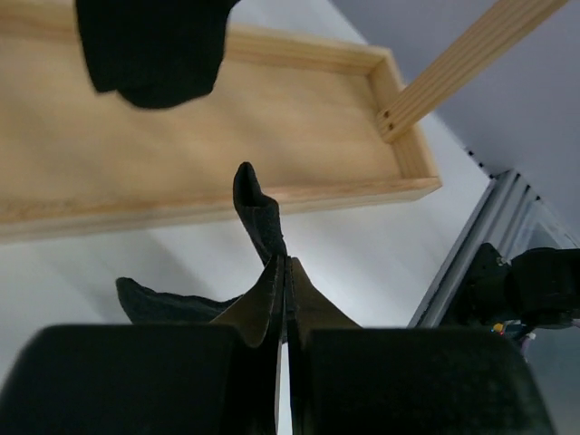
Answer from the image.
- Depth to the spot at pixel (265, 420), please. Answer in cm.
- The spot at pixel (265, 420) lies at roughly 6.9 cm from the camera.
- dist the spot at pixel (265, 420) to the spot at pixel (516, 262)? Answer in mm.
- A string stretched from the spot at pixel (265, 420) to the spot at pixel (516, 262) would measure 454 mm.
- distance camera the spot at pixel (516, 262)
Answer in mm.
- In this image, the depth of the spot at pixel (516, 262) is roughly 427 mm.
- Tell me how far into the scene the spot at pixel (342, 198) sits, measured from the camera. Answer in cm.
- The spot at pixel (342, 198) appears at a camera distance of 42.3 cm.
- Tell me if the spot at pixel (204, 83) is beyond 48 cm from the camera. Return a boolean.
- False
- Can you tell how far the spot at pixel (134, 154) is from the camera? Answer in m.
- Looking through the camera, the spot at pixel (134, 154) is about 0.370 m away.
